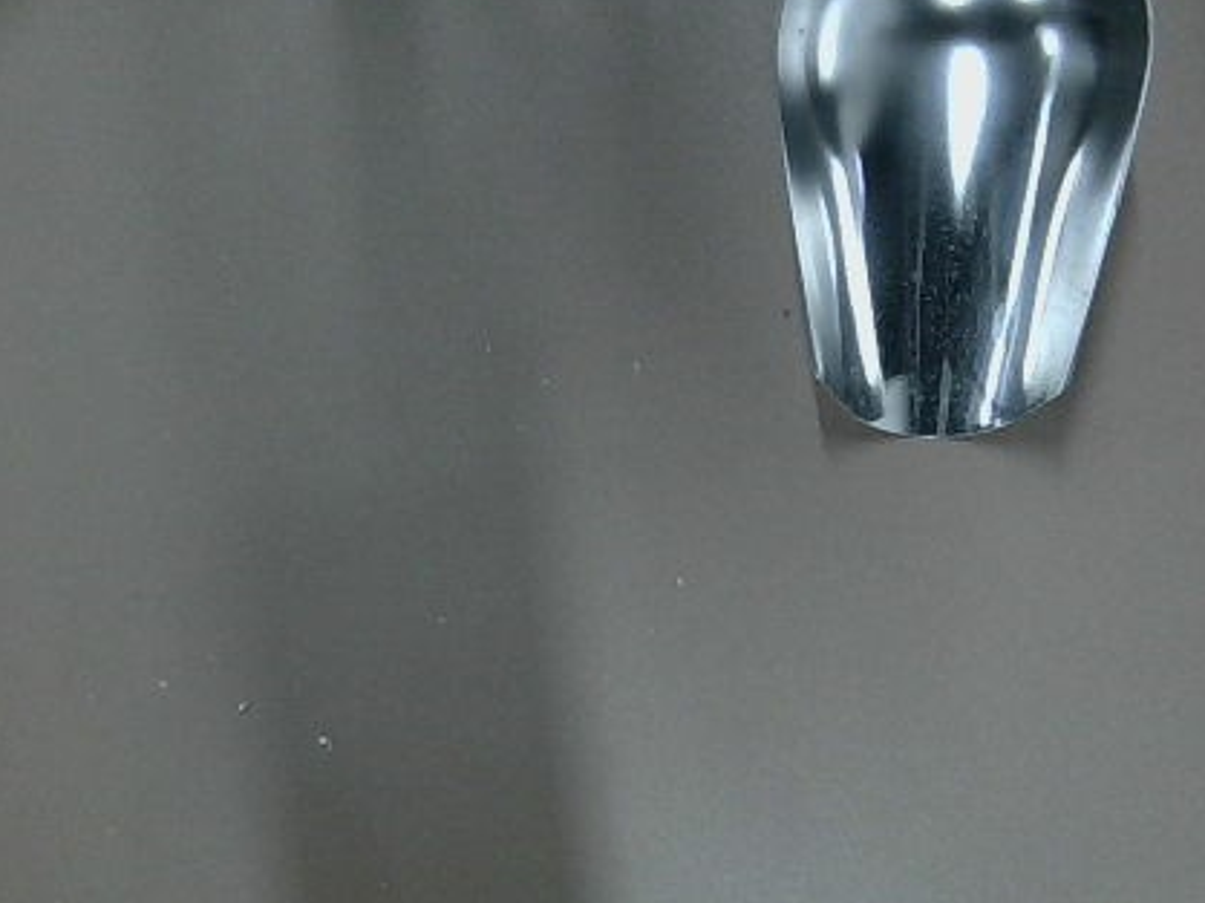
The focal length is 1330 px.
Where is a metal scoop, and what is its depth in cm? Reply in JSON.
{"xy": [964, 18], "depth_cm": 35.3}
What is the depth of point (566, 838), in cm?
38.9
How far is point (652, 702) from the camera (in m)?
0.39
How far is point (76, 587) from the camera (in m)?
0.40
